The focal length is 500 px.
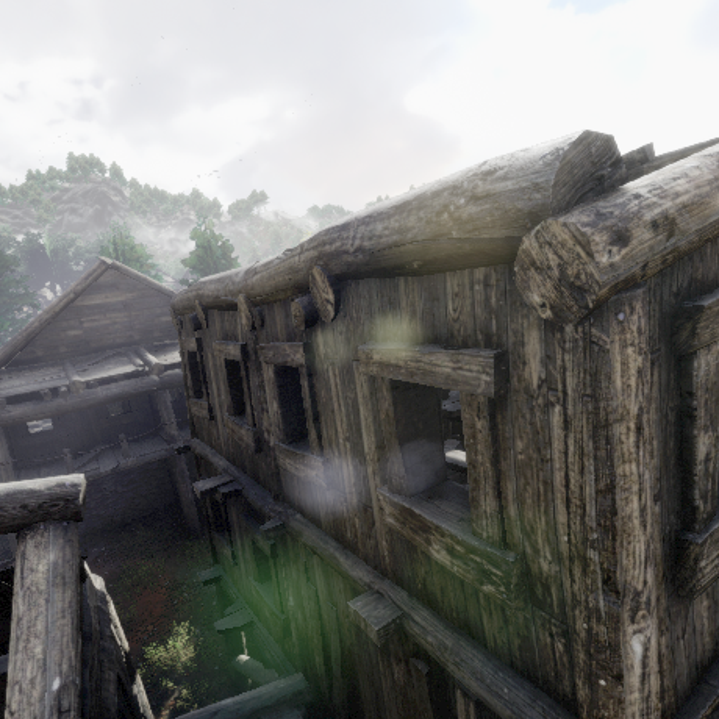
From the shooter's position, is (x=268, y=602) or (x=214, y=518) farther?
(x=214, y=518)

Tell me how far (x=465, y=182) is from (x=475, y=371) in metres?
0.98

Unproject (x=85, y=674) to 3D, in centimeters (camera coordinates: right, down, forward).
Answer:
(-339, 390, 593)

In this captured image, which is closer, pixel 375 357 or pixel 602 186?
pixel 602 186

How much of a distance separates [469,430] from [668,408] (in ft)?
3.24

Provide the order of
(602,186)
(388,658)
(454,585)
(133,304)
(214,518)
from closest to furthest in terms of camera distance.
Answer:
1. (602,186)
2. (454,585)
3. (388,658)
4. (214,518)
5. (133,304)

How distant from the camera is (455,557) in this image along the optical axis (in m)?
3.06

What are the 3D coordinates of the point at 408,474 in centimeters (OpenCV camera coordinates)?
(36, 83, 354)

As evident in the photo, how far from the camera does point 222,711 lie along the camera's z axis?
5347mm

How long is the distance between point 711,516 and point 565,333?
144 cm

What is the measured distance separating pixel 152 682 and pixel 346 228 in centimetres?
1234

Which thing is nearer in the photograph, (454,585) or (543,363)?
(543,363)

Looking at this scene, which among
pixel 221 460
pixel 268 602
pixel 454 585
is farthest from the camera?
pixel 221 460

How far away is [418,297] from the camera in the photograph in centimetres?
315

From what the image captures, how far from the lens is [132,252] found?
42.1 metres

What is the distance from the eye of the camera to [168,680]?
11.3 meters

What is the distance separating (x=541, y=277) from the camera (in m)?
2.20

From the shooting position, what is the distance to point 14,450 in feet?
52.0

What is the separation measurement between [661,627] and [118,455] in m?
16.4

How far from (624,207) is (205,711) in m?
6.25

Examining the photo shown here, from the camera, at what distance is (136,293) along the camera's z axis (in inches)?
710

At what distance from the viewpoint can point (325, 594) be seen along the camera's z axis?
17.3ft

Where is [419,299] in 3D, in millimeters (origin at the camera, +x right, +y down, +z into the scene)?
(375, -364, 3136)
